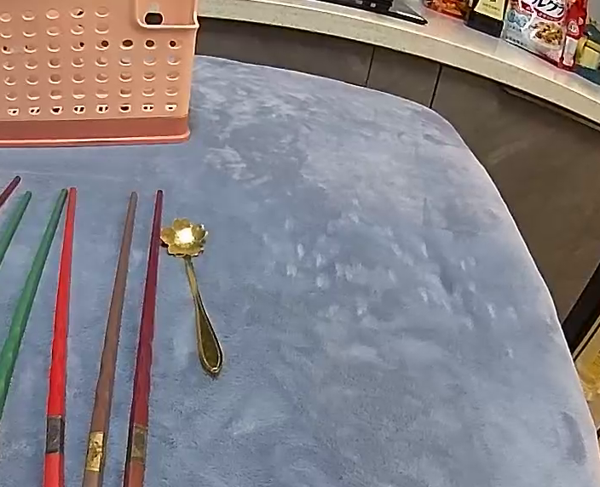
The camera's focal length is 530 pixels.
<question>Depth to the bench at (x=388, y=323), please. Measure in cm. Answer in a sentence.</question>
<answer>It's 31.5 cm away.</answer>
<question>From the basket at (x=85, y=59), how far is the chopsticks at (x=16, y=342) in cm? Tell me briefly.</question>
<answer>24.6 cm or so.</answer>
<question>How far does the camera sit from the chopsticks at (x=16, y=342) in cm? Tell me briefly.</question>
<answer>Approximately 23.7 cm.</answer>
